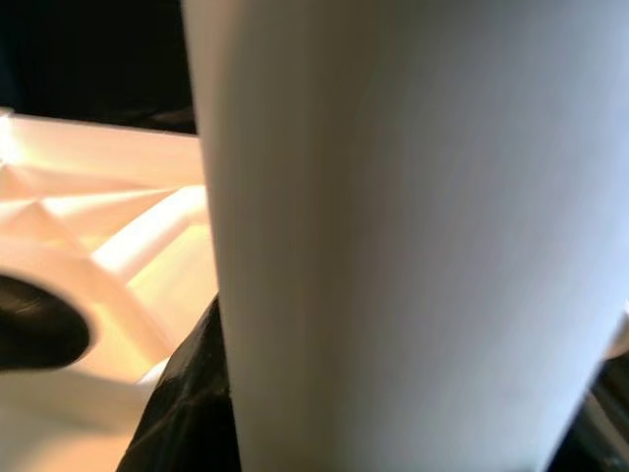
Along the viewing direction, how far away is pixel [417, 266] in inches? From the lens, pixel [417, 266] is about 2 in away.
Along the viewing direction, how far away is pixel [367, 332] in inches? From the lens, pixel [367, 332] is about 2 in away.
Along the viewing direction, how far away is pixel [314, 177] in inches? From the lens, pixel [314, 177] is about 2 in away.
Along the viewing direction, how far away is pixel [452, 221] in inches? From the lens, pixel [452, 221] is about 2 in away.
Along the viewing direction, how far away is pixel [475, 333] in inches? From the lens, pixel [475, 333] is about 2 in away.
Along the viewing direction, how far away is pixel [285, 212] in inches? From the lens, pixel [285, 212] is about 2 in away.
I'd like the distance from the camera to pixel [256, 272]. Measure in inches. The z-distance from the camera to pixel [256, 272] is 2 in.
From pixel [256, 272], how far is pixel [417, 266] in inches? The vector from pixel [256, 272] to pixel [417, 266] has a length of 1 in.
